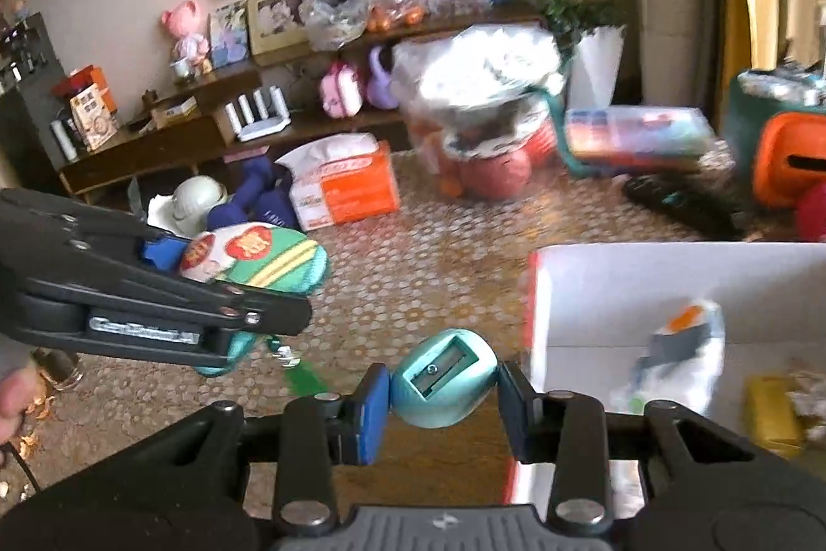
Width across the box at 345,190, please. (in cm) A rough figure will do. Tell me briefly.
About 8 centimetres, judging by the image.
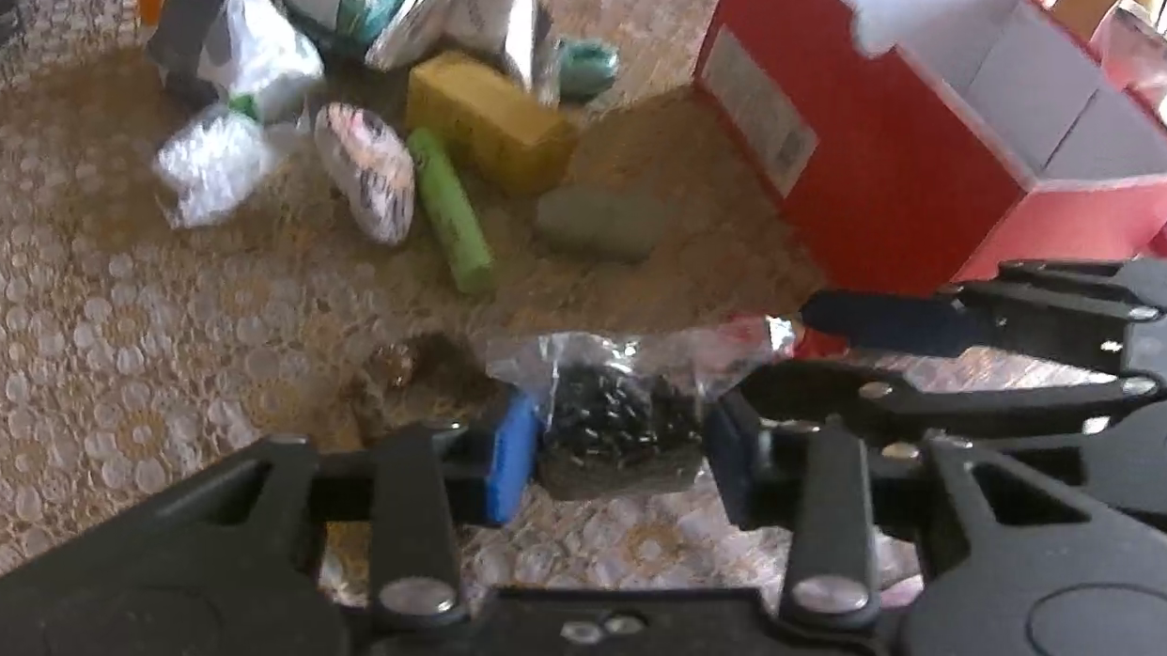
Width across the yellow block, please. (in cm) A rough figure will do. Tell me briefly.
About 4 centimetres, judging by the image.
